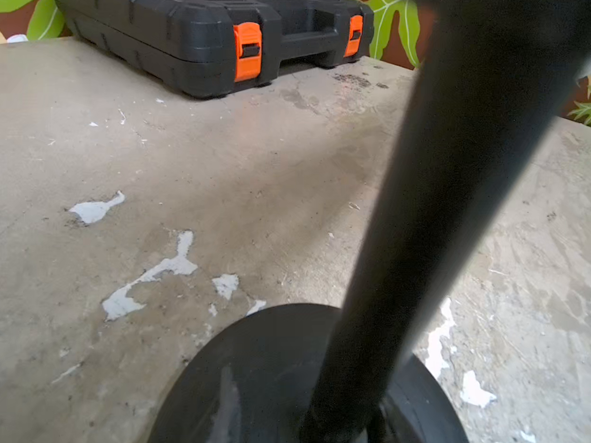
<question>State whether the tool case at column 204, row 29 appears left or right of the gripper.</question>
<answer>Left</answer>
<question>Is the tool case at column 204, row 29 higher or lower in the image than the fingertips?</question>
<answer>Higher</answer>
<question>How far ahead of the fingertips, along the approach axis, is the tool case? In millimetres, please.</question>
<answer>About 271 mm</answer>
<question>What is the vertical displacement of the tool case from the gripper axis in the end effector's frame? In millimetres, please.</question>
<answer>Up 103 mm</answer>
